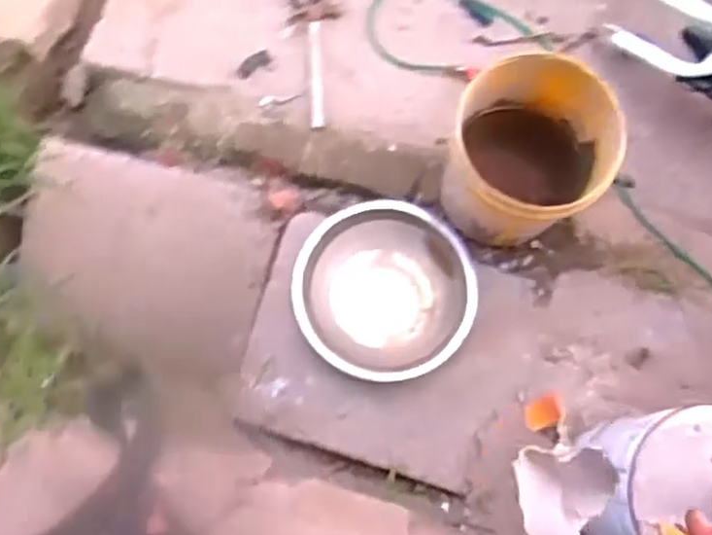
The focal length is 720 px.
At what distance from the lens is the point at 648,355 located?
1642 mm

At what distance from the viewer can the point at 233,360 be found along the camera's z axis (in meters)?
1.736

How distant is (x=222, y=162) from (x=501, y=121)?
698 mm

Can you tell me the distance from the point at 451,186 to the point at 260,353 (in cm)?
60.1

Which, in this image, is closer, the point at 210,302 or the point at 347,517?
the point at 347,517

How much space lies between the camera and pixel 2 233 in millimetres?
1710

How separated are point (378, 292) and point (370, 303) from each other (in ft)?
0.099

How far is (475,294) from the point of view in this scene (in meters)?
1.578

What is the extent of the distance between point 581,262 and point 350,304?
53.9cm

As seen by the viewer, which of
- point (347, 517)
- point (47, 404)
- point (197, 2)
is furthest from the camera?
point (197, 2)

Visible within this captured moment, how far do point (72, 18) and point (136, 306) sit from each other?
0.821 metres

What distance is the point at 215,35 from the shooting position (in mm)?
1818

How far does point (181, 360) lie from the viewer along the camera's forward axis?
5.702 ft

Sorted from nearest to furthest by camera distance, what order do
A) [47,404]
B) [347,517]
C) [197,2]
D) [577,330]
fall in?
[347,517] → [47,404] → [577,330] → [197,2]

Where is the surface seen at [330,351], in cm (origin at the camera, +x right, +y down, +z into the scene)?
(-5.4, 17.9, 154.6)

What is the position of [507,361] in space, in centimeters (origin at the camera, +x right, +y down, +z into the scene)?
(33.4, 20.7, 161.9)

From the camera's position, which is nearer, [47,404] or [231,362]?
[47,404]

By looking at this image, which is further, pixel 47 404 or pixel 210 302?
pixel 210 302

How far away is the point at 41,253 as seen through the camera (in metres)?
1.725

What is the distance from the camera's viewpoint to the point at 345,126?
1.713 meters

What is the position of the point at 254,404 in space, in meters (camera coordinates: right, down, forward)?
(-0.213, 0.285, 1.506)

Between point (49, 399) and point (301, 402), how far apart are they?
0.539 metres

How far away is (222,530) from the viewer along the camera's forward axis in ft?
4.349
